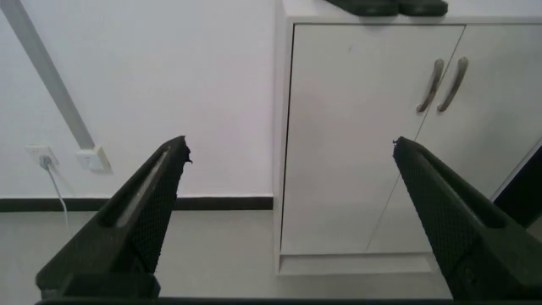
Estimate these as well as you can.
The distance between the lens and point (87, 40) is 56.4 centimetres.
Point (305, 145) appears at a camera distance of 45.6 centimetres.
From the lens, point (491, 115) is about 44.4 centimetres away.
The distance of point (87, 40) from point (375, 99) is about 58.0 centimetres.
The depth at point (367, 183) is 53.5 centimetres.
